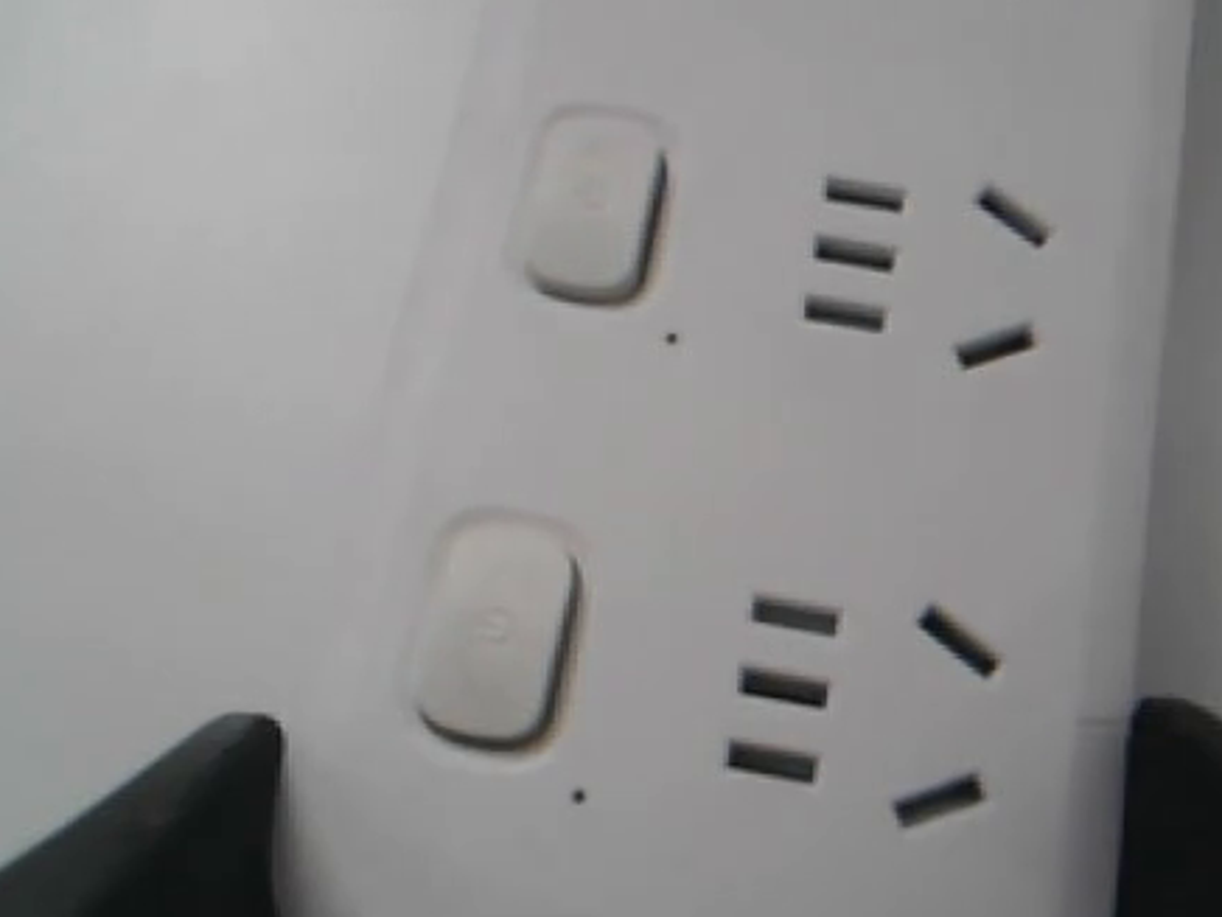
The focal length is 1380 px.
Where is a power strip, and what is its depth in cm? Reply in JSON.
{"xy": [707, 780], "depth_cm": 11.1}
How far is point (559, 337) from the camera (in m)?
0.122
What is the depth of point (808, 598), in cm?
11.6
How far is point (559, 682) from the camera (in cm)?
11.3
